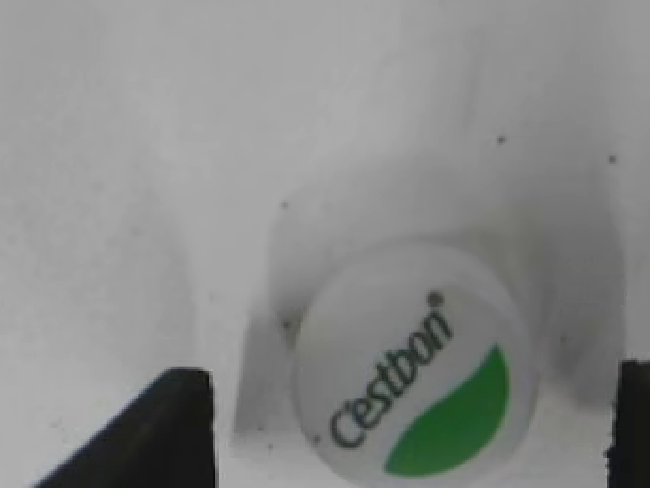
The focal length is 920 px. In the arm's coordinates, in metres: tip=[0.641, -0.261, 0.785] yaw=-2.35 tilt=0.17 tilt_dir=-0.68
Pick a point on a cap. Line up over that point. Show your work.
Cap: at (413, 383)
Where the gripper would land: (419, 436)
Gap right in the picture ≈ -0.001 m
Gap up in the picture ≈ 0.013 m
Picture right, in the arm's axes = (cos(yaw), sin(yaw)) = (cos(-2.35), sin(-2.35)) = (-0.703, -0.711)
Picture up, in the arm's axes = (-sin(yaw), cos(yaw)) = (0.711, -0.703)
Move = gap right × picture right + gap up × picture up = -0.001 × (-0.703, -0.711) + 0.013 × (0.711, -0.703) = (0.010, -0.008) m
New position = tip + move = (0.641, -0.261) + (0.010, -0.008) = (0.651, -0.269) m
Length of the move = √(0.010² + (-0.008)²) = 0.013 m
Lined up to begin with (within 0.02 m)? 0.013 < 0.02, so yes
